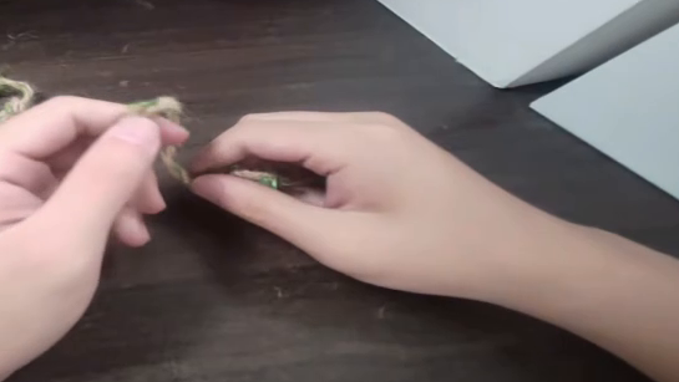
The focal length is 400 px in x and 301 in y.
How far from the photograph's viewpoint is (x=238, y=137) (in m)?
0.16

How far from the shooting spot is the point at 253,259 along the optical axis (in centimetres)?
19.8

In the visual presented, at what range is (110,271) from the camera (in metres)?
0.17

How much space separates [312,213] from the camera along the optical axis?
162 mm

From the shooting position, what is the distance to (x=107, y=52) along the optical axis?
0.727 ft

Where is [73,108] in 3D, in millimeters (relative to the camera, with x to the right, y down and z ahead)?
(-80, -33, 106)

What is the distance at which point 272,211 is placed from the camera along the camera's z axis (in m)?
0.16

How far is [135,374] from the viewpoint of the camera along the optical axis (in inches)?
6.15

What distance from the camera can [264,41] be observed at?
0.28 meters

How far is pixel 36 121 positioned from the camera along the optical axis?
0.10m

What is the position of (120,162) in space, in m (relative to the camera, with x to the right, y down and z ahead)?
(-0.061, -0.009, 0.107)

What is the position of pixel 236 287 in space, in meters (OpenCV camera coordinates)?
(-0.044, 0.058, 0.189)
